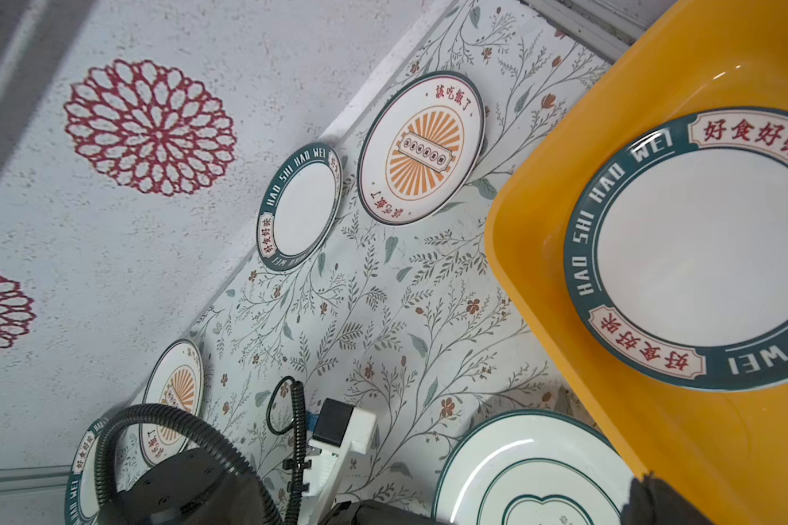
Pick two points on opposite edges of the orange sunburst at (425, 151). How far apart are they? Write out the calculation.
Actual size ≈ 11.1 cm
Edges: (402, 198), (447, 107)
Size in pixels = √((447 - 402)² + (198 - 107)²) = 102 px
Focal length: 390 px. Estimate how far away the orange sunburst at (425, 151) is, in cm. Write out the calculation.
Depth = focal length × actual size / size in pixels = 390 × 11.1 / 102 = 42.4 cm
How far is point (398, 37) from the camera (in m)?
0.540
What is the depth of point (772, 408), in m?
0.231
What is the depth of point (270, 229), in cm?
57.7
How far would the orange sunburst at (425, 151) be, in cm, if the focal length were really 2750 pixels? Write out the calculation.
Depth = focal length × actual size / size in pixels = 2750 × 11.1 / 102 = 299.3 cm
